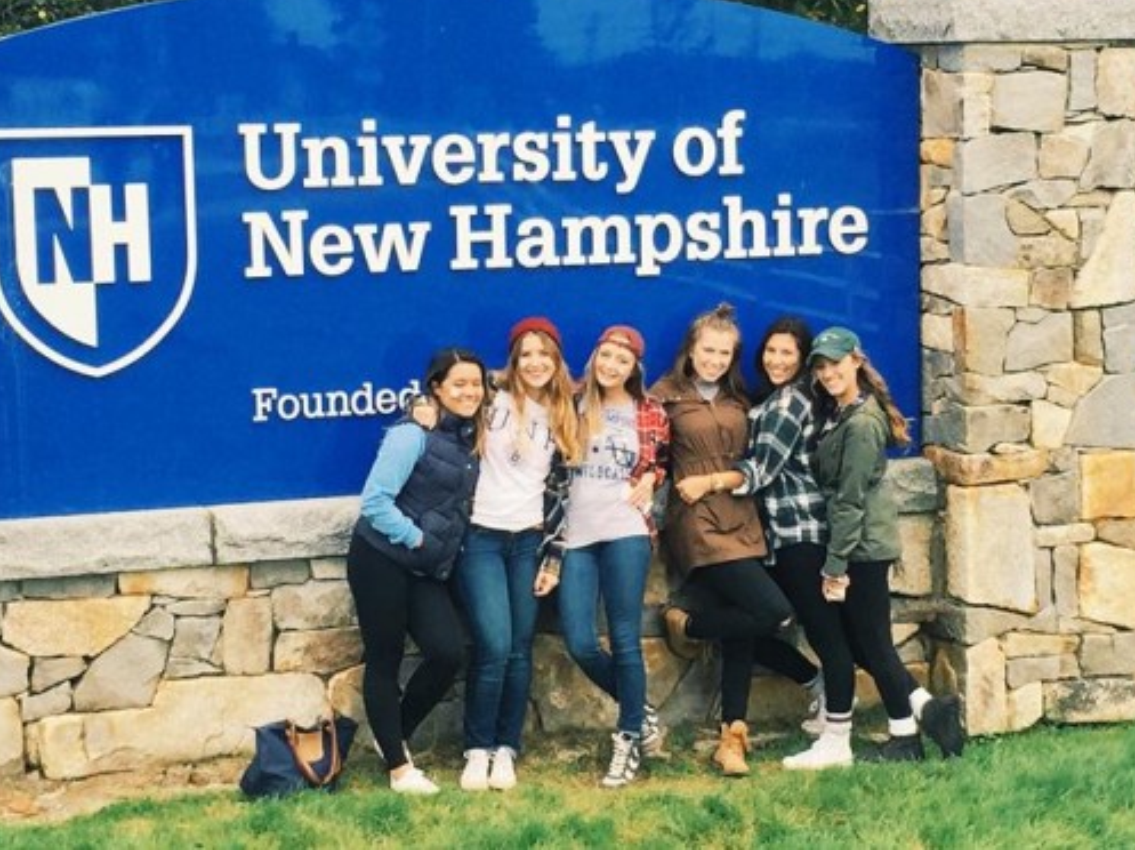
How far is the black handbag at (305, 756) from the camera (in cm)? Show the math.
Opposite edges: (241, 793), (356, 723)
Actual span ≈ 40.0 cm
Apparent span = √((356 − 241)² + (793 − 723)²) = 135 px
Focal length ≈ 2120 px
Distance from the camera = focal length × actual span / apparent span = 2120 × 40.0 / 135 = 628.1 cm
